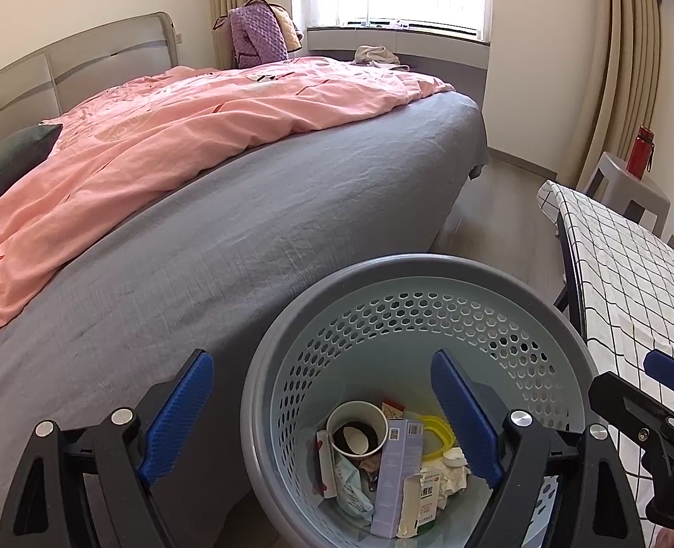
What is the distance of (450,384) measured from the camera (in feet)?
0.32

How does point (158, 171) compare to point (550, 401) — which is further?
point (158, 171)

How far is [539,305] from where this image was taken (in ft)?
0.73

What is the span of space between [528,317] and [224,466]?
30.6 centimetres

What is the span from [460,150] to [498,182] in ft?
3.40

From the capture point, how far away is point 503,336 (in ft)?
0.86

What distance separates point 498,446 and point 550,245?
1430 mm

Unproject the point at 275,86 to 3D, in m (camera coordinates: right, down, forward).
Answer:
(-0.111, -0.353, 0.487)

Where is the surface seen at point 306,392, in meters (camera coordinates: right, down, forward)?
(-0.027, 0.106, 0.258)

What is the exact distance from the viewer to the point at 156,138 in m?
0.30

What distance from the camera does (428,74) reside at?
189.7cm

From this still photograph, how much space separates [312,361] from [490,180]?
5.437 feet

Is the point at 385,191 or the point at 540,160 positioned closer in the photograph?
the point at 385,191

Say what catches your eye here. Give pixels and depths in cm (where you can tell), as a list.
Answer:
- medicine packet [425, 502]: 25.8 cm
- yellow ring lid [437, 437]
- paper cup [355, 432]: 34.4 cm
- grey sheet [246, 239]: 26.4 cm
- tall lilac box [395, 477]: 28.6 cm

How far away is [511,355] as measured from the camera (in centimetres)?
26.0

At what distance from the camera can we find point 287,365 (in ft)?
0.70

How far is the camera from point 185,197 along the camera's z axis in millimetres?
290

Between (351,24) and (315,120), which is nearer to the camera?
(315,120)
